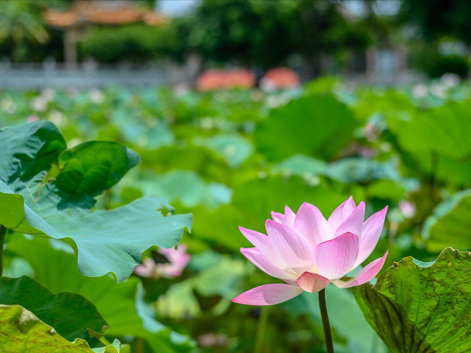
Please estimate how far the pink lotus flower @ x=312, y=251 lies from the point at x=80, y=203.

about 388mm

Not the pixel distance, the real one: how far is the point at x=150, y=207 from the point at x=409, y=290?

about 404mm

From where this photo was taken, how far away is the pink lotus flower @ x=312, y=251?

about 1043mm

